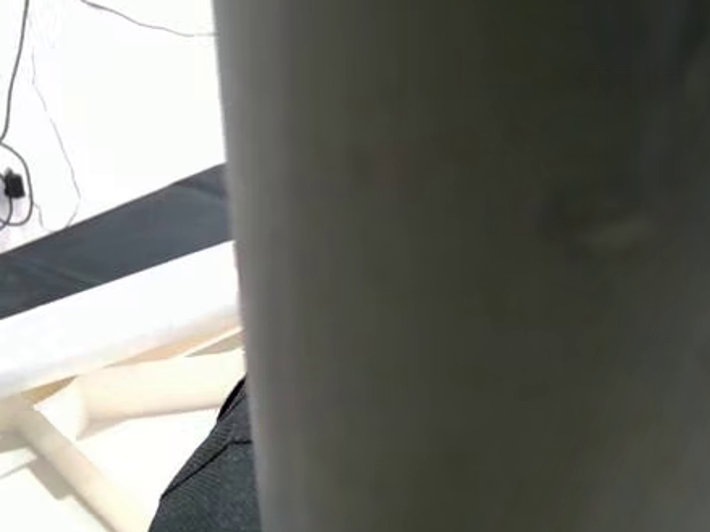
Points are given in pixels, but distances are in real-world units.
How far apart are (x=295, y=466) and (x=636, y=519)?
3.2 cm

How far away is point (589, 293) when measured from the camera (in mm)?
53

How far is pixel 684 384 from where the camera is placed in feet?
0.175

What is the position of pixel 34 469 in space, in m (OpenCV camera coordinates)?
(-0.151, 0.097, 0.312)

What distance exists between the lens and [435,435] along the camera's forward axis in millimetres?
57

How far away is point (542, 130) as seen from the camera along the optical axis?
0.051m

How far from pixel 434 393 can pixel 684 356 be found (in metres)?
0.021

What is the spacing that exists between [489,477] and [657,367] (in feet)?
0.056

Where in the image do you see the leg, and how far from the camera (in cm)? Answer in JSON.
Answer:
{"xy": [536, 266], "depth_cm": 5.3}

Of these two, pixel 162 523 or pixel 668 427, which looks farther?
pixel 162 523

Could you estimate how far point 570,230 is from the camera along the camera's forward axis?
5.2cm

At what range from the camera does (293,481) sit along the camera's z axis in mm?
67

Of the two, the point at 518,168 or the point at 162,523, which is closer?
the point at 518,168

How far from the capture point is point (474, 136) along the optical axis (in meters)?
0.052

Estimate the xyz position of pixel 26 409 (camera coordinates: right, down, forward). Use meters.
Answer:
(-0.165, 0.073, 0.333)

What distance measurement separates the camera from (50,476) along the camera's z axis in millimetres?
309

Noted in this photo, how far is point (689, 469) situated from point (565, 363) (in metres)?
0.015
